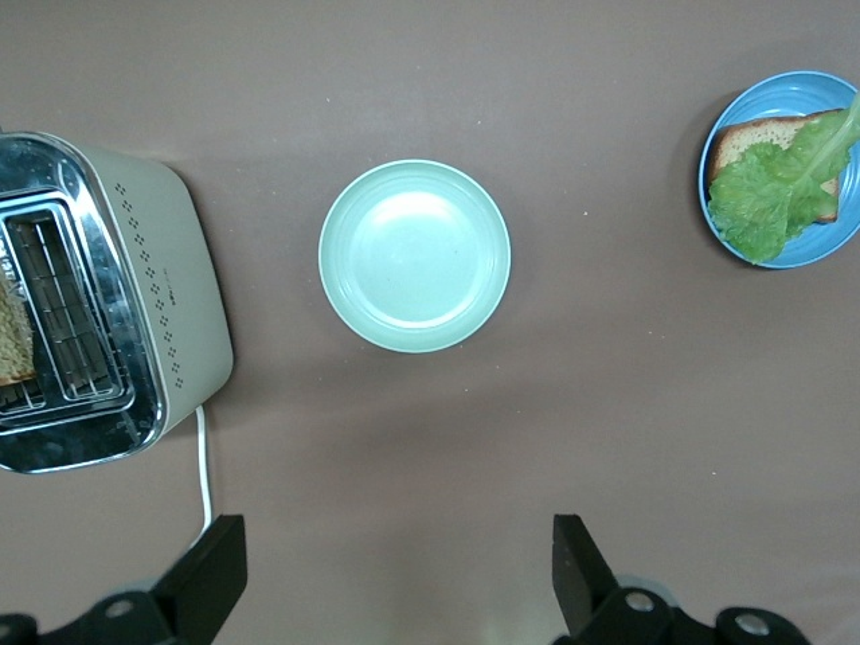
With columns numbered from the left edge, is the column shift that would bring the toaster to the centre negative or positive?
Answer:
positive
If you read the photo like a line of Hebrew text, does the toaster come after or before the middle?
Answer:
after
